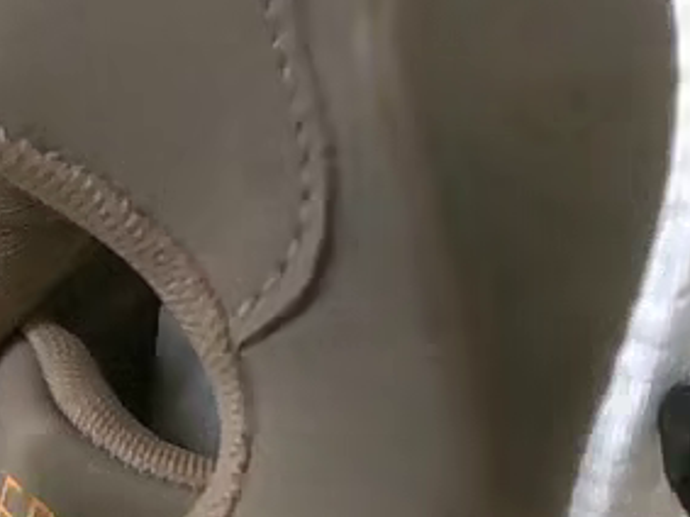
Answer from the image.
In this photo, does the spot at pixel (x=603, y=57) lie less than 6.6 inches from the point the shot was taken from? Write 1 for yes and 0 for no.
1
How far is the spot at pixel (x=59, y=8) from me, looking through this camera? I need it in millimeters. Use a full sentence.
The spot at pixel (x=59, y=8) lies at roughly 78 millimeters from the camera.
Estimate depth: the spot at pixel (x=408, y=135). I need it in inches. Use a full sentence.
In this image, the depth of the spot at pixel (x=408, y=135) is roughly 3.3 inches.
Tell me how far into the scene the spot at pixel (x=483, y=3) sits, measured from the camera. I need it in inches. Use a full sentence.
The depth of the spot at pixel (x=483, y=3) is 3.4 inches.
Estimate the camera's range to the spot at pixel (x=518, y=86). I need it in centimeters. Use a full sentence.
The spot at pixel (x=518, y=86) appears at a camera distance of 8.9 centimeters.
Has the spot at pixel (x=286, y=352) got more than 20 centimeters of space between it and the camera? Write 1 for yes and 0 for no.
0
